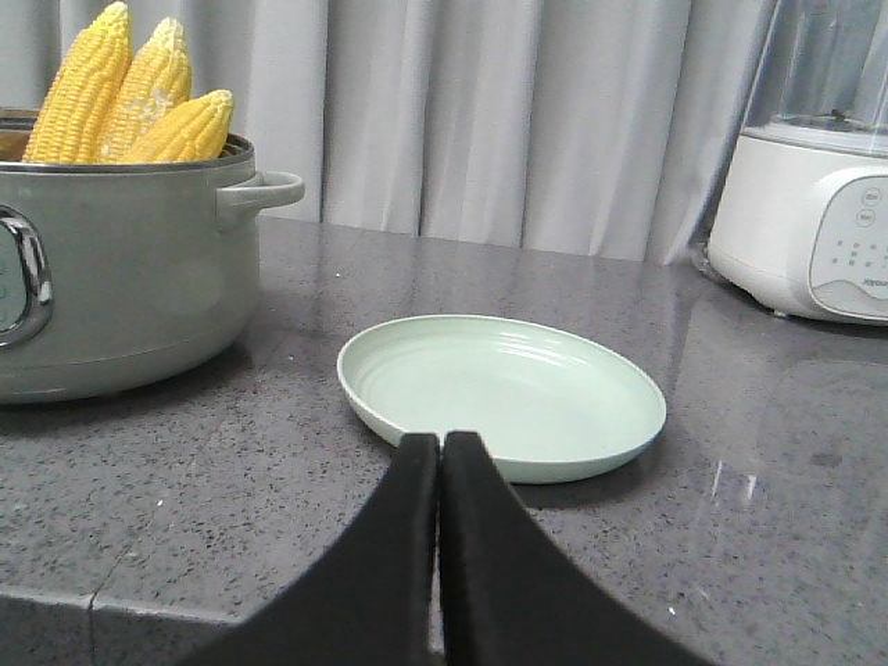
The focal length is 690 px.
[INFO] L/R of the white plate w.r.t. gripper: Right.
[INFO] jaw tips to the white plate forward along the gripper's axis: 10.8 in.
